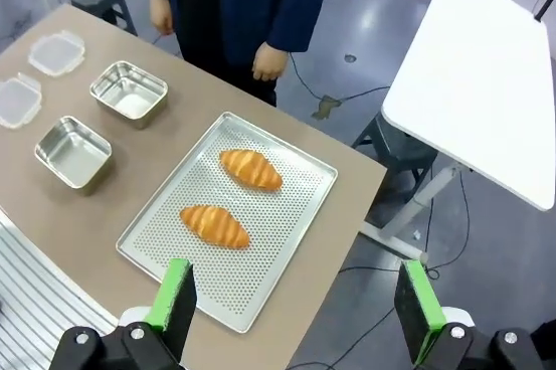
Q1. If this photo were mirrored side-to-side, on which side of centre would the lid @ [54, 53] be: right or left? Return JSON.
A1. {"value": "right"}

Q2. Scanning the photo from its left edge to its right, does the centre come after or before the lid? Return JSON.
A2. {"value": "after"}

